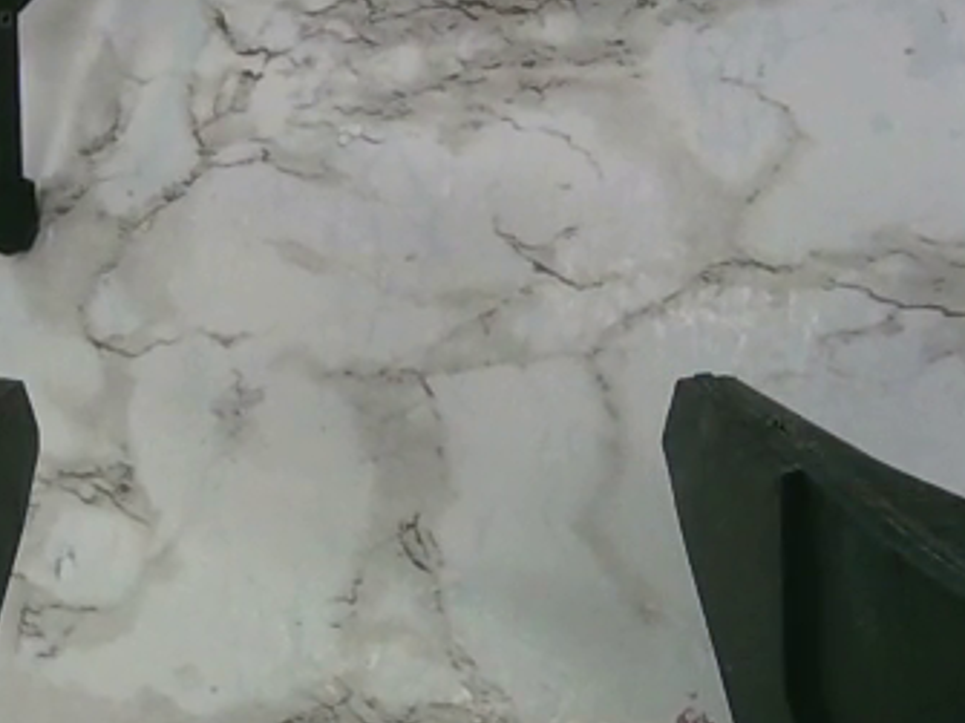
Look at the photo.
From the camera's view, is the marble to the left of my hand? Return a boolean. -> false
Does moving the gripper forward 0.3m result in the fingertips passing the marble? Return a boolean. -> true
